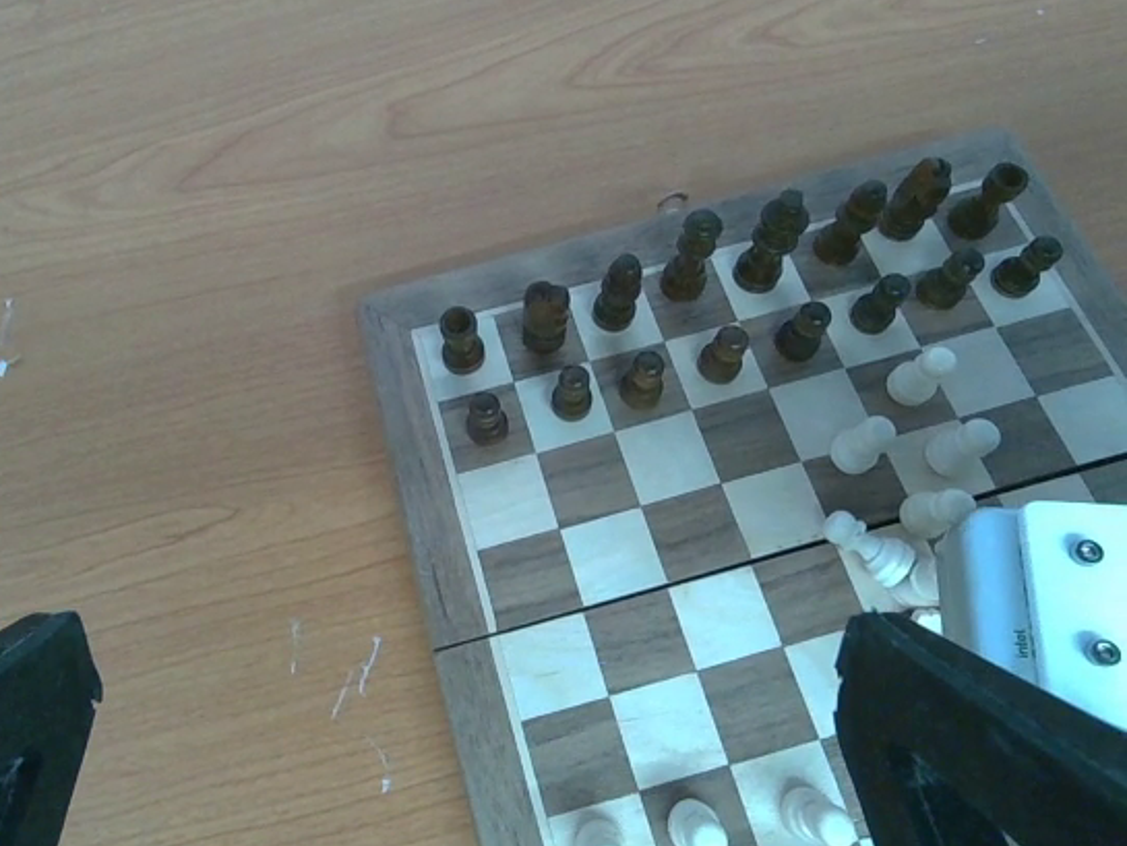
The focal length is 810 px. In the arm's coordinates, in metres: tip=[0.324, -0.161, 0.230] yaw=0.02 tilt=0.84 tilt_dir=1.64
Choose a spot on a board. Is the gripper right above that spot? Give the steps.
Board: pixel (637, 600)
Spot straight below the gripper: (497, 701)
Gap right in the picture: about 0.049 m
Gap up in the picture: about 0.033 m
Picture right, in the arm's axes = (cos(yaw), sin(yaw)) = (cos(0.02), sin(0.02)) = (1.000, 0.020)
Picture up, in the arm's axes = (-sin(yaw), cos(yaw)) = (-0.020, 1.000)
Move = gap right * picture right + gap up * picture up = 0.049 * (1.000, 0.020) + 0.033 * (-0.020, 1.000) = (0.048, 0.034) m
New position = tip + move = (0.324, -0.161) + (0.048, 0.034) = (0.372, -0.127) m
Length of the move = sqrt(0.048^2 + 0.034^2) = 0.059 m
Lined up (within 0.02 m)? 0.059 >= 0.02, so no
